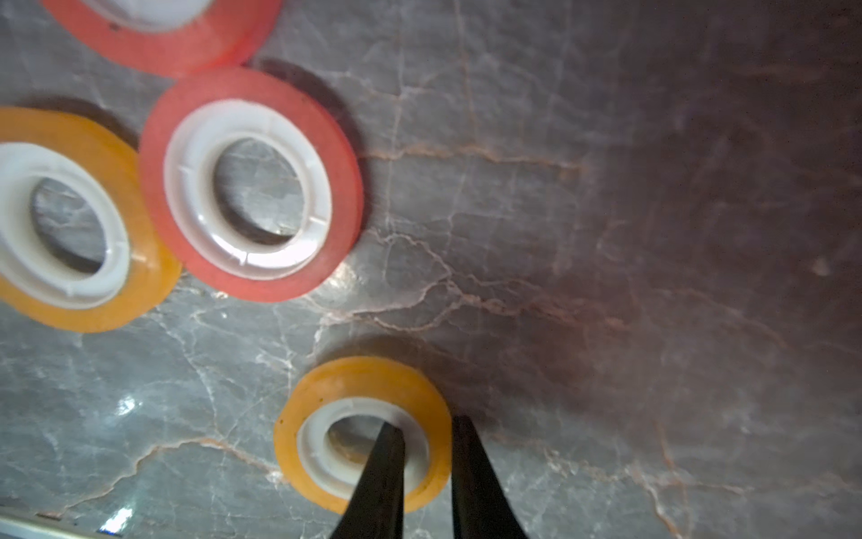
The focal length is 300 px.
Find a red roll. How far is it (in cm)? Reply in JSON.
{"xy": [222, 107], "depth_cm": 6.7}
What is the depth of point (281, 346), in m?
0.09
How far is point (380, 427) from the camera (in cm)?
9.7
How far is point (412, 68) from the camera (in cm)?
7.1
